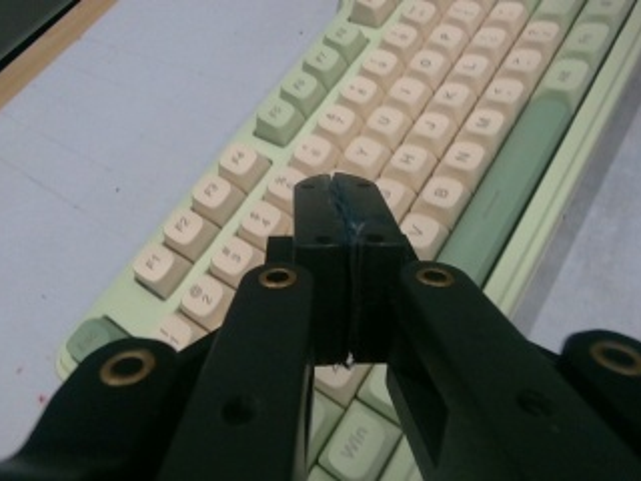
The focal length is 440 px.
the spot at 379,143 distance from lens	18.7 centimeters
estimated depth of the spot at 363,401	13.9 centimeters
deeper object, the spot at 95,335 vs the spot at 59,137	the spot at 59,137
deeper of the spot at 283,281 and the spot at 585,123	the spot at 585,123
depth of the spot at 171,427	5.9 centimeters
